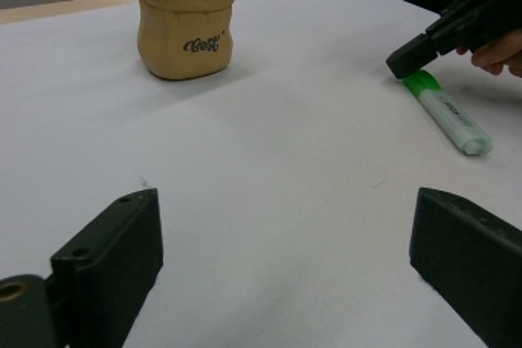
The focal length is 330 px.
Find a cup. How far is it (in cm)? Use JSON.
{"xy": [186, 38], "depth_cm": 26.6}
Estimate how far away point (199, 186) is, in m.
0.211
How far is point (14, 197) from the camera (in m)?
0.188
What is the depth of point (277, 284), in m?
0.171
